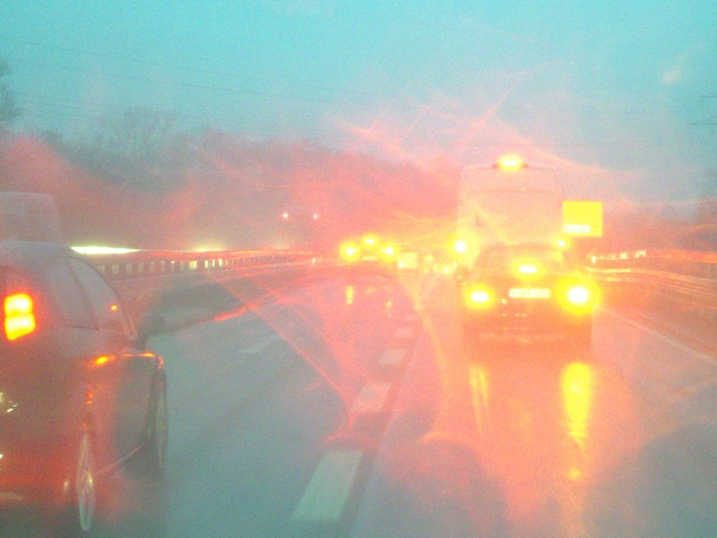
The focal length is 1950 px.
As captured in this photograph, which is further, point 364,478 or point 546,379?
point 546,379

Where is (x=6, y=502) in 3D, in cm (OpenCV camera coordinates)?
(-139, 92, 776)

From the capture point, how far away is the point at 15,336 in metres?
8.03

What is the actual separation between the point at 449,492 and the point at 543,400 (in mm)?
12760

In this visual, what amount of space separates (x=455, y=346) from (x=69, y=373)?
16.3 metres

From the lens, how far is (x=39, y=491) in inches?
309

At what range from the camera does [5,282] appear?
7.89 metres

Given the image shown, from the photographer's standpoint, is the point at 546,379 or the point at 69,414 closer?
the point at 69,414

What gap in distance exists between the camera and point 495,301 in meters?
24.4

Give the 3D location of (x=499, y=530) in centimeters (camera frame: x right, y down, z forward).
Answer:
(71, 132, 986)

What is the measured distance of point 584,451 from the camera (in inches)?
944

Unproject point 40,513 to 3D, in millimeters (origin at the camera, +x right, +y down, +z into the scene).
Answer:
(-1297, 989, 7997)

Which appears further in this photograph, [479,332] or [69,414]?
[479,332]

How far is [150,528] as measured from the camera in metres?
9.66

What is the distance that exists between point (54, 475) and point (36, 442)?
22 cm

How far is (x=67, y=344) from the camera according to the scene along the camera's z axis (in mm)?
7799

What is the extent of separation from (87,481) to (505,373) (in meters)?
15.9

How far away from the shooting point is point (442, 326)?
24.0m

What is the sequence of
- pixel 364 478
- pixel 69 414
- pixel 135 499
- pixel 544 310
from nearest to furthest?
pixel 69 414 < pixel 135 499 < pixel 364 478 < pixel 544 310

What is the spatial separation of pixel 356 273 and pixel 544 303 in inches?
1641

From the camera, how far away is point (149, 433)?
10.7 meters

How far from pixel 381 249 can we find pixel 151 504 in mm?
55773

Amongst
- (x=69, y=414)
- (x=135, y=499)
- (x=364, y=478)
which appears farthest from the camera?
(x=364, y=478)
